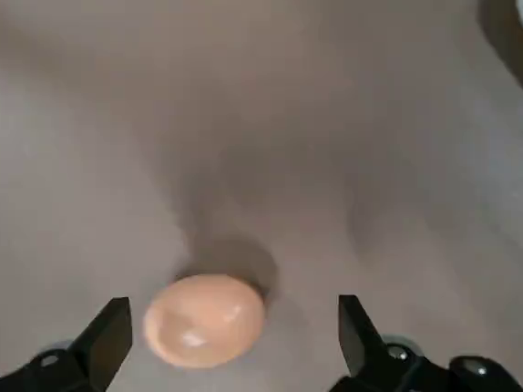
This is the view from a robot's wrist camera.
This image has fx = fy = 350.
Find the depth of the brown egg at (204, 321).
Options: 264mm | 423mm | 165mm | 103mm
165mm

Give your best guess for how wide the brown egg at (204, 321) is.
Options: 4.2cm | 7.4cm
4.2cm

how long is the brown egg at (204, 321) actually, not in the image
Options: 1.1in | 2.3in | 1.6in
2.3in

